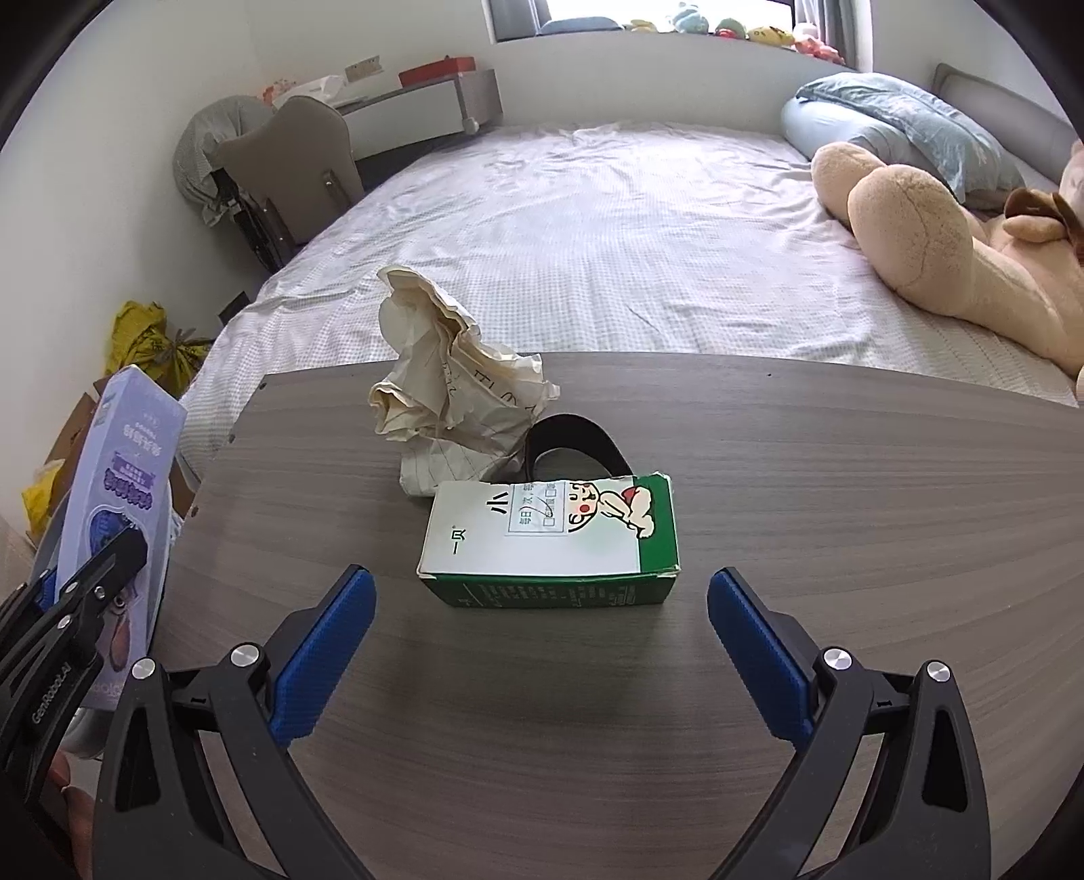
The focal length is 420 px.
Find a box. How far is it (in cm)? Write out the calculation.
Pixel: (559, 542)
Opposite edges: (422, 548), (675, 538)
Size in the image = sqrt((675 - 422)^2 + (548 - 538)^2) = 253 px
Physical size ≈ 7.8 cm
Depth = focal length * physical size / size in the image = 420 * 7.8 / 253 = 12.9 cm
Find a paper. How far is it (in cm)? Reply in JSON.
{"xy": [457, 399], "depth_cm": 14.2}
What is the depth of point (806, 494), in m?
0.148
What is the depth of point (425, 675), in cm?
12.9
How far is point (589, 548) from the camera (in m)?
0.120
